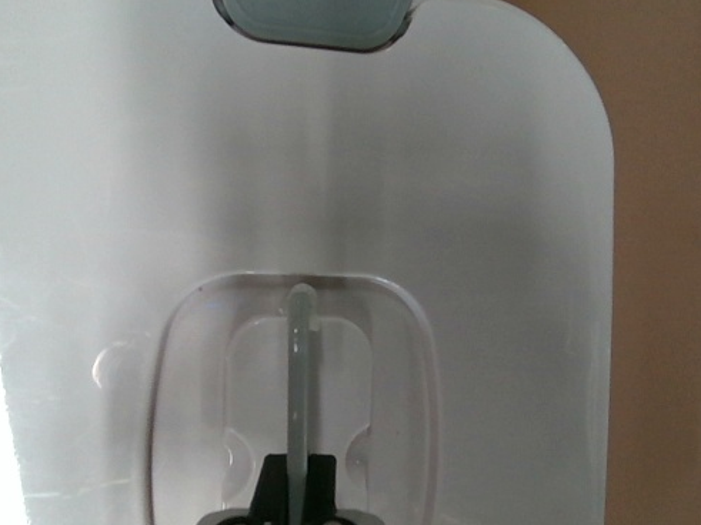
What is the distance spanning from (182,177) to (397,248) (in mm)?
80

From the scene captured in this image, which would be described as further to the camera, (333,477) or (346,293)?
(346,293)

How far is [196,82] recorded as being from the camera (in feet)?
0.62

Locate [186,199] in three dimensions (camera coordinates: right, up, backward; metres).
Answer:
(-0.056, 0.022, -0.189)

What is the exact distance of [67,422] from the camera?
17.5 centimetres

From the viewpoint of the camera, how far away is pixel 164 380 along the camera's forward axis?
185 millimetres

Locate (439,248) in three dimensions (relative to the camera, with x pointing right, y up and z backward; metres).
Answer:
(0.033, 0.005, -0.206)

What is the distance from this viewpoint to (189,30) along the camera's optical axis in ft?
0.62

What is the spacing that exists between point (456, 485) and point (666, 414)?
0.28 metres

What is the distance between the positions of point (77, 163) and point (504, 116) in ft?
0.50

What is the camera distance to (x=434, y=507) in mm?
200

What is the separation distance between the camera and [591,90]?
0.21 meters

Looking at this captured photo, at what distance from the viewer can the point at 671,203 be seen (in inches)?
15.81

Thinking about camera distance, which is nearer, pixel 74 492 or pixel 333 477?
pixel 333 477

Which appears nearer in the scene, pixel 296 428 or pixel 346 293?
pixel 296 428

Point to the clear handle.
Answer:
(296, 361)

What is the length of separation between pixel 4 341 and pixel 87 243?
40 millimetres

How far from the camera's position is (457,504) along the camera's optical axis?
20.1 cm
